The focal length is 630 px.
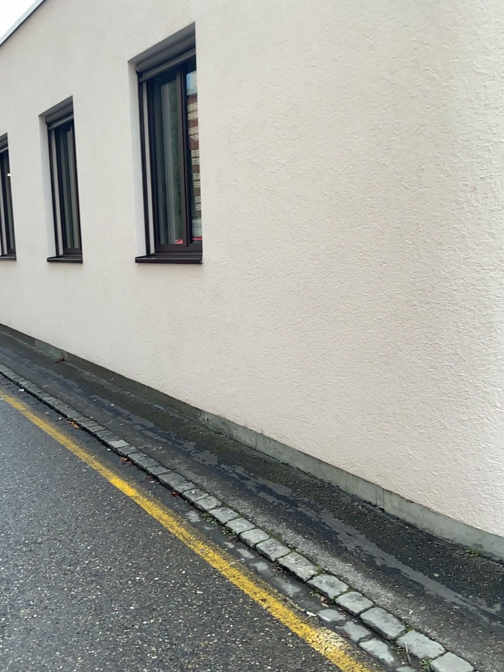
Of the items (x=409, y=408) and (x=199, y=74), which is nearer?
(x=409, y=408)

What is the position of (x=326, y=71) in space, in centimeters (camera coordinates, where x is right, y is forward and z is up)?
(42, 354, 148)

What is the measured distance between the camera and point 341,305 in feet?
12.0

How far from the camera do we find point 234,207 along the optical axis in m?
4.44

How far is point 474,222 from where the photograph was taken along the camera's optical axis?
2.94 metres

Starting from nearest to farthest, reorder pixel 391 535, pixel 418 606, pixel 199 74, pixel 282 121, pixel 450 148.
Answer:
pixel 418 606
pixel 450 148
pixel 391 535
pixel 282 121
pixel 199 74

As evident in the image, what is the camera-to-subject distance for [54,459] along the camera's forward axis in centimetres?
444

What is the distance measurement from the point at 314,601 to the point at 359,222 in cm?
195

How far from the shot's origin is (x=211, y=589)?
289 centimetres

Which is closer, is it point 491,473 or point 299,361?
point 491,473

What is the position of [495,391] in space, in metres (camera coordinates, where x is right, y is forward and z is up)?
(1.15, 2.98, -0.26)

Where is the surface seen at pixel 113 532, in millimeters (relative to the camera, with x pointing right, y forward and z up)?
(-750, 3389, -1067)

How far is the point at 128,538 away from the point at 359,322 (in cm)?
172

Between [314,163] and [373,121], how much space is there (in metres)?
0.49

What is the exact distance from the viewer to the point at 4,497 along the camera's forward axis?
3733 millimetres

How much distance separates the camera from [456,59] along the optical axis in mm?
2914

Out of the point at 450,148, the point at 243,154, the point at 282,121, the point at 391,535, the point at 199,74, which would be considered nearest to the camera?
the point at 450,148

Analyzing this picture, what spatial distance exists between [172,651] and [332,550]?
1068 millimetres

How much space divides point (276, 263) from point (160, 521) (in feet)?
5.73

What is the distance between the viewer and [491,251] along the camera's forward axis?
2.91 meters

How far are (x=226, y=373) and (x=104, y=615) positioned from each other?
2.29 meters

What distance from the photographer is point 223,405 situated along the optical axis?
15.7ft
